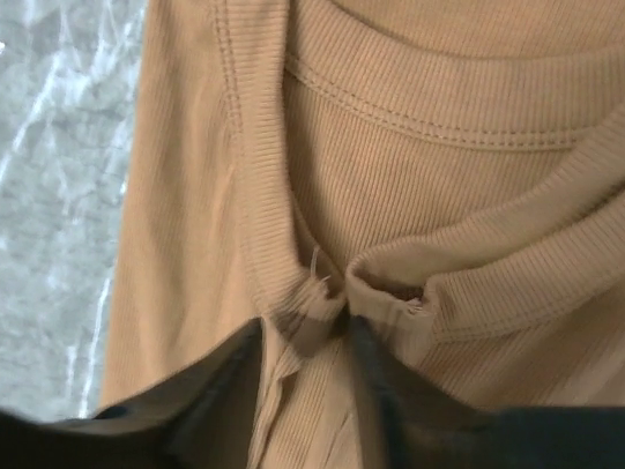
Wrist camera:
**Question:** Which horizontal direction in the frame should the gripper slide to get away from the cloth @ x=453, y=172?
**Answer:** left

**Question:** Hey, is the ribbed neckline @ x=476, y=103 at most 100 mm away from the gripper's fingertips if you measure in a straight line? (Y/N)
**Answer:** Y

